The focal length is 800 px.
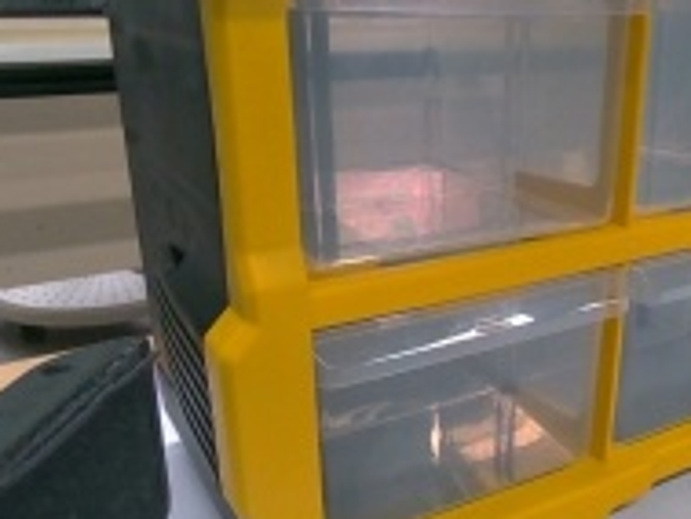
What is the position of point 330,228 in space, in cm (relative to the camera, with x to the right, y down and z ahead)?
(-0.3, -0.8, 22.1)

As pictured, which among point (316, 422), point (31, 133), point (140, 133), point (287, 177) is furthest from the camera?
point (31, 133)

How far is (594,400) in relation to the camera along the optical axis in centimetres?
28.8

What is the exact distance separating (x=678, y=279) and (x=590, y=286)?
41 mm

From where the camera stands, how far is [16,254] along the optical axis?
54.66 inches

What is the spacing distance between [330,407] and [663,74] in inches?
6.11

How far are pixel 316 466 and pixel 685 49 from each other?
0.597 feet

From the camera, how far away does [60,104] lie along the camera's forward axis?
1357 mm

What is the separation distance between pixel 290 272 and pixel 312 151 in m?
0.03

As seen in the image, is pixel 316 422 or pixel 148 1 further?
pixel 148 1

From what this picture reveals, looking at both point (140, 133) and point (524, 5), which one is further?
point (140, 133)

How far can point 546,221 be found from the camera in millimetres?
254

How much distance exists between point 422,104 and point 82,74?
96.6cm

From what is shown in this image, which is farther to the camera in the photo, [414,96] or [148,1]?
[148,1]

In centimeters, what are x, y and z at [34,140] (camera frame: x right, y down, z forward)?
(-48.3, -18.5, 135.6)

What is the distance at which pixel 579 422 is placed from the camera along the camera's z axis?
29.0 cm

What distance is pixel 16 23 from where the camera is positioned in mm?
1323

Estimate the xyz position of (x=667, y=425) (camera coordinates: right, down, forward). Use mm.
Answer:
(135, 70, 314)

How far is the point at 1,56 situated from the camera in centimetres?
127.5

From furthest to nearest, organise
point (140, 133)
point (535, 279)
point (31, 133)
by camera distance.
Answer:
point (31, 133), point (140, 133), point (535, 279)

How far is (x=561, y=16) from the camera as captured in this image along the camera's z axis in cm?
23.4

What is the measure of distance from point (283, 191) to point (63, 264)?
131.0cm

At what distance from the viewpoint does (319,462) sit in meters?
0.23
